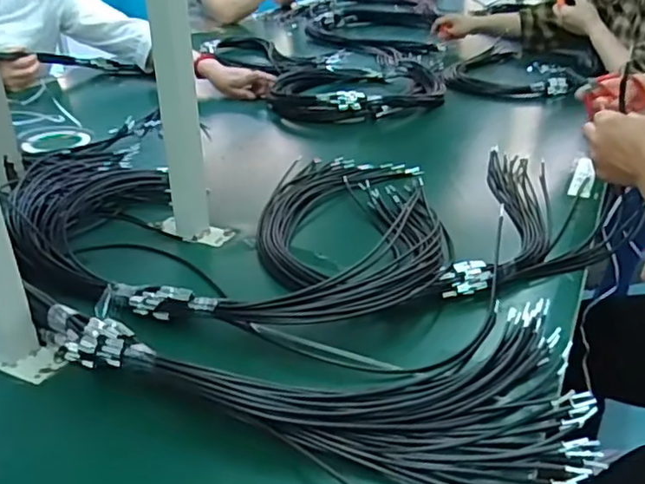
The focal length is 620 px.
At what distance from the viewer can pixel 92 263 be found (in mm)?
733

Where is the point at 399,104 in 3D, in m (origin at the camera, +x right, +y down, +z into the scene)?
(0.152, -0.272, 1.229)

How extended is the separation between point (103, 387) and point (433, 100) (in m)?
1.012

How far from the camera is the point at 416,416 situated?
48.1 cm

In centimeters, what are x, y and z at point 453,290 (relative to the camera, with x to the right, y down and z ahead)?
(13.5, 5.0, 63.9)

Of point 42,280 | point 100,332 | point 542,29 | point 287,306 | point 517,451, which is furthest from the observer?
point 542,29

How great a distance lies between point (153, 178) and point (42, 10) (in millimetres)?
810

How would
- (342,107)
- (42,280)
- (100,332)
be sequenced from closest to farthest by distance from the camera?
(100,332)
(42,280)
(342,107)

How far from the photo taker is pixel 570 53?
5.627 ft

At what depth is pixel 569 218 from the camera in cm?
80.7

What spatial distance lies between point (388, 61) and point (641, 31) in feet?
1.999

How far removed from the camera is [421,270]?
2.084ft

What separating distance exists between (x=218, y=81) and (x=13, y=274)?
0.902 meters

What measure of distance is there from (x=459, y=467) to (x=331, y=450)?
0.301 feet

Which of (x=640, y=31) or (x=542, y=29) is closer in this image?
(x=640, y=31)

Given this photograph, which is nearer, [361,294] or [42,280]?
[361,294]

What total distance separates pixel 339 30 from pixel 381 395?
181.8cm

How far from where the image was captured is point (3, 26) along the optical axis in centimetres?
142.2

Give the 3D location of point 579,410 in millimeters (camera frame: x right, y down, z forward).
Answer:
(196, 129, 473)

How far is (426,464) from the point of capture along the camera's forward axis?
1.461 ft

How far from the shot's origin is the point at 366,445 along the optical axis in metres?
0.458

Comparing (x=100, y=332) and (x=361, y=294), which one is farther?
(x=361, y=294)

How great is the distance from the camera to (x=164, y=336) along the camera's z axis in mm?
611
